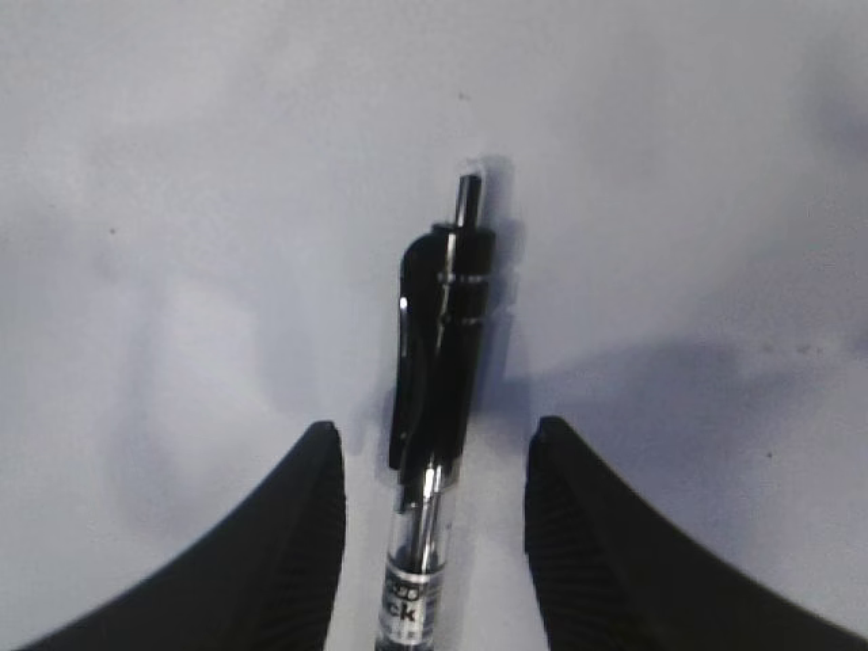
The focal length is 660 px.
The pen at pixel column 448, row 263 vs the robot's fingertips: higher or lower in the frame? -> In the frame, the pen at pixel column 448, row 263 appears higher than the robot's fingertips.
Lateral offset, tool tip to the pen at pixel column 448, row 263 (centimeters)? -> Roughly 0.3 centimetres to the right.
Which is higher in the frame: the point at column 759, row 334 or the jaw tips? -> In the frame, the point at column 759, row 334 appears higher than the jaw tips.
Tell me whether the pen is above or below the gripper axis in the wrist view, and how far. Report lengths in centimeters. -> I'd say 3.1 centimetres up.
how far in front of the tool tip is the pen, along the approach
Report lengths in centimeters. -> The pen: 0.7 centimetres.
